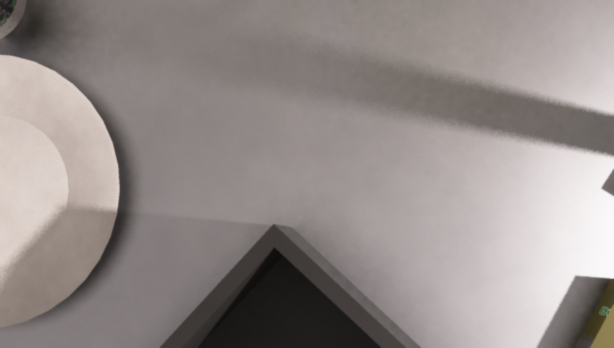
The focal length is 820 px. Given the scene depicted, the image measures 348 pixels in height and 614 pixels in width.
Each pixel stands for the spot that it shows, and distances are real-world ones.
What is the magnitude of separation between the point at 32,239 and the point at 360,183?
0.22m

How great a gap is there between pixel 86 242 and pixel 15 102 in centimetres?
10.8

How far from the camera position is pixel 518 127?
54.3 centimetres

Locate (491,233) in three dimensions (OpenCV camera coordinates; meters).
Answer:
(0.121, 0.039, 0.538)

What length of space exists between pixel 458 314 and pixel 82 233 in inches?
9.94

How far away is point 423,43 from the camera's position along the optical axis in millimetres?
551

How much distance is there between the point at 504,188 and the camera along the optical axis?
0.54 metres

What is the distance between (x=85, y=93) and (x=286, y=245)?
0.22m

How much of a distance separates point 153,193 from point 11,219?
0.320 ft

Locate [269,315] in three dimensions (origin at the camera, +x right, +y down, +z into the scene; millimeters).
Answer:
(-25, 93, 540)

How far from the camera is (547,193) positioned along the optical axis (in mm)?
538

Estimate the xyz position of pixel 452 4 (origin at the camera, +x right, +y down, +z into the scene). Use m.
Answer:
(0.098, -0.114, 0.552)

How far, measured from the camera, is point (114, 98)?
22.11 inches

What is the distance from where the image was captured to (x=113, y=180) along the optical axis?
539 mm

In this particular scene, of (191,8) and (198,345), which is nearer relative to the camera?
(198,345)

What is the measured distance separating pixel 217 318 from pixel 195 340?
2.2 cm

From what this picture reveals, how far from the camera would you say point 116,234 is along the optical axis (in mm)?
554

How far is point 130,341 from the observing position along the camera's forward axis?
0.55m

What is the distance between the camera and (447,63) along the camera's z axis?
0.55 m
